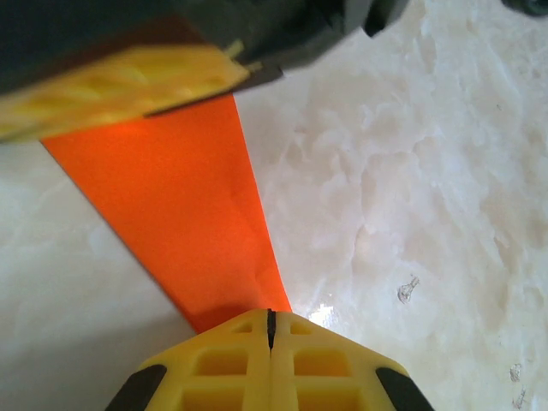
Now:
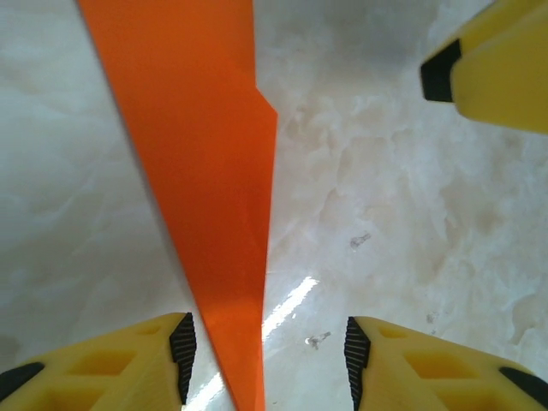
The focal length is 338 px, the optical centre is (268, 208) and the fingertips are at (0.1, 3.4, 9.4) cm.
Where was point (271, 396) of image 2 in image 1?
out of view
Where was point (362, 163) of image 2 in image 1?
[388, 188]
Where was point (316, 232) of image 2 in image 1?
[352, 290]
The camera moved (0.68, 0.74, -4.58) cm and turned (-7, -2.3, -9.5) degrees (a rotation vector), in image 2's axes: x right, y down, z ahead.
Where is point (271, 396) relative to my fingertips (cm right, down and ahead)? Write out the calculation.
In image 1: out of view, so can't triangulate
Depth by eye ≈ 14.8 cm
Right of the camera = (x - centre x) · depth / focal length = (271 - 268) · 14.8 / 338 = 0.1 cm
Down from the camera = (y - centre y) · depth / focal length = (396 - 208) · 14.8 / 338 = 8.2 cm
From the fingertips = (right, down, depth) - fingertips = (0.1, 8.2, 14.8) - (0.1, 3.4, 9.4) = (0.0, 4.8, 5.4) cm
Between the fingers? no
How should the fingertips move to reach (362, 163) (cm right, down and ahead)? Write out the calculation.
In image 1: (388, 188)
Lens distortion: small
With the camera's turn undone = (388, 188) rotated by (7, 2.3, 9.5) degrees = (410, 168)
Shift in x = 410 - 362 = 48 px
Pixels from centre = 410 - 268 = 142 px
Depth = (focal length · move right - pixels from centre · move ahead) / shift = (338 · 0.68 - 142 · (-4.58)) / 48 = (229.84 - (-650.36)) / 48 = 880.2 / 48 = 18.3 cm
Right of the camera = (x - centre x) · depth / focal length = (362 - 268) · 18.3 / 338 = 5.1 cm
Down from the camera = (y - centre y) · depth / focal length = (163 - 208) · 18.3 / 338 = -2.4 cm
From the fingertips = (right, down, depth) - fingertips = (5.1, -2.4, 18.3) - (0.1, 3.4, 9.4) = (5.0, -5.8, 8.9) cm
Between the fingers? no
